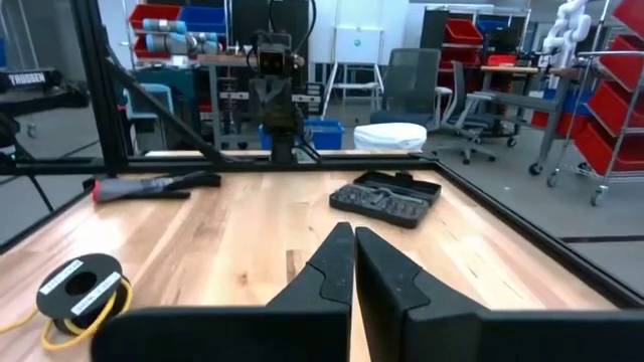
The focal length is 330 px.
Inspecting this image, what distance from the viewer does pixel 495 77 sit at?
13.105ft

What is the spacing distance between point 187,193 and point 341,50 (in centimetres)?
471.2

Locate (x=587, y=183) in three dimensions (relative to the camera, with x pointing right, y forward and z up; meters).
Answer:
(2.404, 2.943, -0.003)

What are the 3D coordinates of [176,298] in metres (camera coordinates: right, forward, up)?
(-0.160, 0.351, -0.125)

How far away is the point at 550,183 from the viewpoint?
9.502 feet

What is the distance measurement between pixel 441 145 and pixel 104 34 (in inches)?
142.03

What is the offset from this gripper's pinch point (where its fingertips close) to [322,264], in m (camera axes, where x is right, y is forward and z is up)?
(-0.011, -0.034, 0.000)

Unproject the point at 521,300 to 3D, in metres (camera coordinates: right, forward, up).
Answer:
(0.223, 0.363, -0.132)

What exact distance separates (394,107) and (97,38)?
8.963 feet

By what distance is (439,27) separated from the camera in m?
4.43

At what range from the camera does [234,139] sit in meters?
2.75

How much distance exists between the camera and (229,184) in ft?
2.17

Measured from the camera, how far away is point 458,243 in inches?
18.56

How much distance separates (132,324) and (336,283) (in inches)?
1.57

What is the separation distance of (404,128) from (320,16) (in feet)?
11.10

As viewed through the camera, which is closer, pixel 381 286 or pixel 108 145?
pixel 381 286

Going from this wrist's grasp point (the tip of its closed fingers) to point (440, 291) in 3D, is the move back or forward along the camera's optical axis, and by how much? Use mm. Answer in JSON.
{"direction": "back", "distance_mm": 45}

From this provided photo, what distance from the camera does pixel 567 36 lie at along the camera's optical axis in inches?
109.62

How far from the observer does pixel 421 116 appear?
290.9cm

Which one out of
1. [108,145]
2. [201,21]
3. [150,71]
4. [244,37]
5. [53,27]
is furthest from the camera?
[53,27]

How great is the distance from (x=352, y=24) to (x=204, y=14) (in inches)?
86.02

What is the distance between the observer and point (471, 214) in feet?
1.84

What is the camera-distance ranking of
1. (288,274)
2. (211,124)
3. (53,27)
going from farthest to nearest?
(53,27), (211,124), (288,274)

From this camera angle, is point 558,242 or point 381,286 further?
point 558,242

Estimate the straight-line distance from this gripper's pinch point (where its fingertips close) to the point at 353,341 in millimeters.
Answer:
236

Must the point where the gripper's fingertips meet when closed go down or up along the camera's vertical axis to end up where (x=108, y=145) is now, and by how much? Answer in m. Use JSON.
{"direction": "up", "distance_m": 0.098}

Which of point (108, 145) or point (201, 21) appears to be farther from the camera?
point (201, 21)
